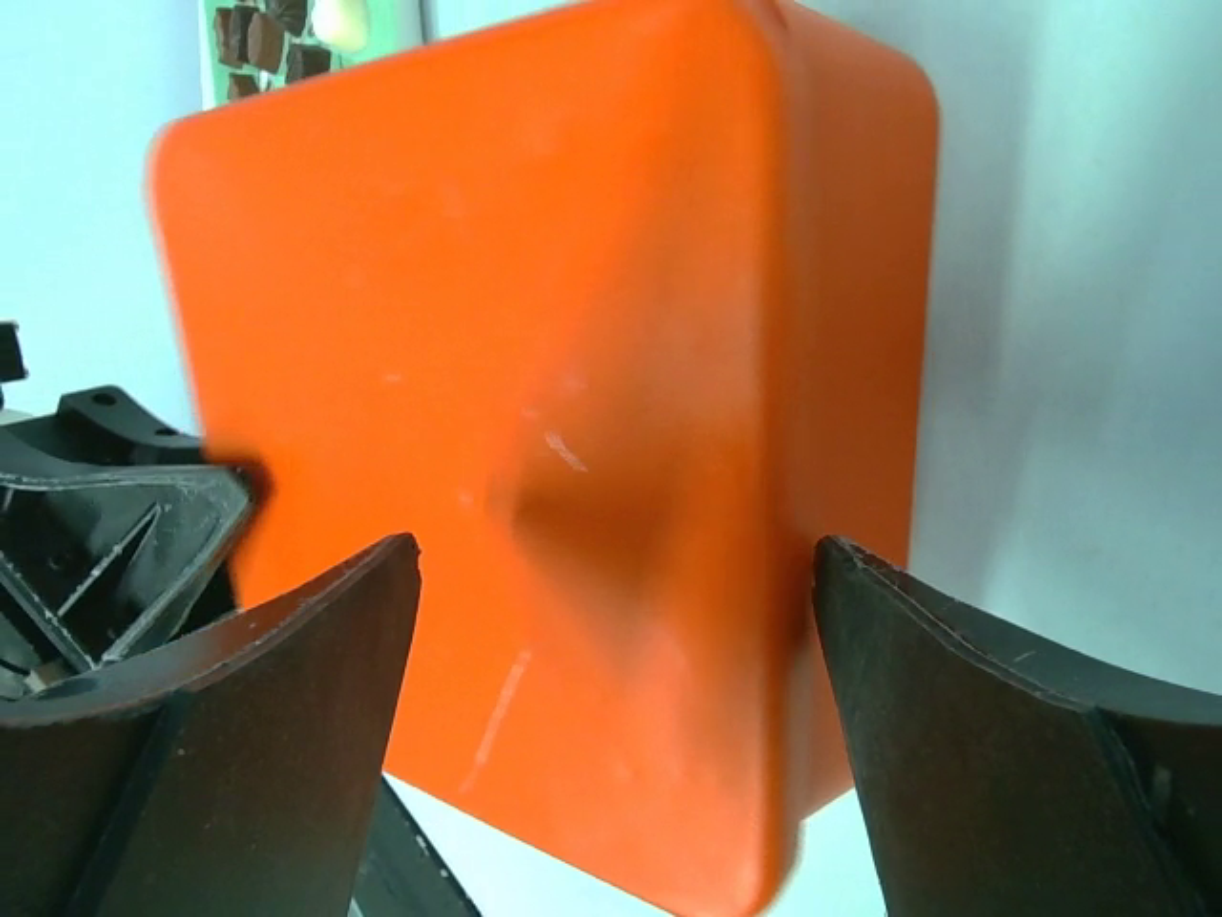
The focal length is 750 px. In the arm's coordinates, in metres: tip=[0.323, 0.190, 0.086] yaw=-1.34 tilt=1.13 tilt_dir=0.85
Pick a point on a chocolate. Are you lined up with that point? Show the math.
Chocolate: at (308, 58)
Going straight down, the gripper lands at: (613, 547)
Error right in the image ≈ -0.326 m
Error up in the image ≈ 0.229 m
Image right, in the arm's axes = (cos(yaw), sin(yaw)) = (cos(-1.34), sin(-1.34)) = (0.229, -0.973)
Image up, in the arm's axes = (-sin(yaw), cos(yaw)) = (0.973, 0.229)
Move = error right × image right + error up × image up = -0.326 × (0.229, -0.973) + 0.229 × (0.973, 0.229) = (0.148, 0.370) m
New position = tip + move = (0.323, 0.190) + (0.148, 0.370) = (0.471, 0.560) m
Distance to move = √(0.148² + 0.370²) = 0.399 m
Lined up (within 0.02 m)? 0.399 ≥ 0.02, so no
